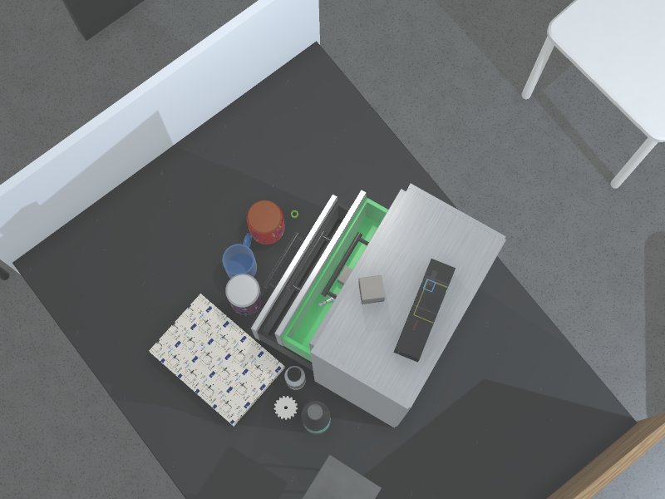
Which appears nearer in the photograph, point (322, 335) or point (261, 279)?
point (322, 335)

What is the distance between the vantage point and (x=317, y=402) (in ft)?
7.51

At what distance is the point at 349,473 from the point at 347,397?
17.4 cm

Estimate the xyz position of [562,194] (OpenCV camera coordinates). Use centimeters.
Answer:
(68.4, -16.4, 329.2)

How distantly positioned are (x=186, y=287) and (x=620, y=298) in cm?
137.4

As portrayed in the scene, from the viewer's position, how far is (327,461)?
2.27 metres

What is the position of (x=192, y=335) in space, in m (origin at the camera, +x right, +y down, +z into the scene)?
(-0.309, 0.190, 2.445)

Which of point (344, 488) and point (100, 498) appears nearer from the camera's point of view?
point (344, 488)

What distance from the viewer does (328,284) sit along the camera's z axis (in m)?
2.10

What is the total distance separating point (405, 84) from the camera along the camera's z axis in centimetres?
337.3

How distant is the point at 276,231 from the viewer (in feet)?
8.01

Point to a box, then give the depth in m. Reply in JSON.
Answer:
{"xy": [424, 310], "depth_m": 1.977}

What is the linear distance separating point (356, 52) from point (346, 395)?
138.7 cm

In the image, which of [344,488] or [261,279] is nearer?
[344,488]

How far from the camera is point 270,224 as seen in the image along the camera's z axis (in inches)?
95.47

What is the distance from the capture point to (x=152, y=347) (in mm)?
2439

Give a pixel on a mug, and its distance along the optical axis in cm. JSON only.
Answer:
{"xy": [240, 259], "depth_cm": 250.6}

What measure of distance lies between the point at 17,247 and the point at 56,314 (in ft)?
0.57

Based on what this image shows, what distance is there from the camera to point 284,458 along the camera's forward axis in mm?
2408
